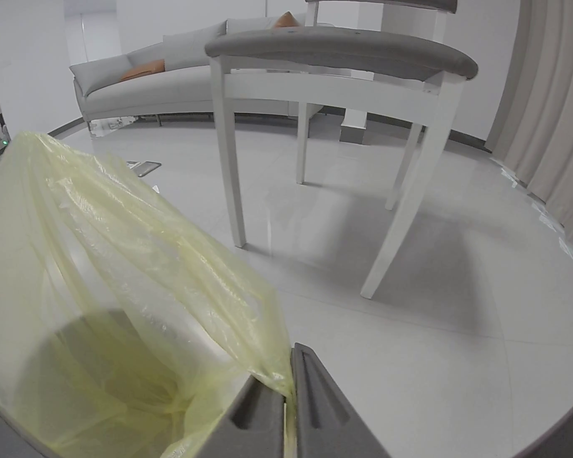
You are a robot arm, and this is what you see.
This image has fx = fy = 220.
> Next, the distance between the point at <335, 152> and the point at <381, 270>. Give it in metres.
0.815
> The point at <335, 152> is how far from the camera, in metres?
1.042
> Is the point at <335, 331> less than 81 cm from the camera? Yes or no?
yes
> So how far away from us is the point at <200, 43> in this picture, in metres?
1.371
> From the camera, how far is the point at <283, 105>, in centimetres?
112.9
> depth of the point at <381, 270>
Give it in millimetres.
373
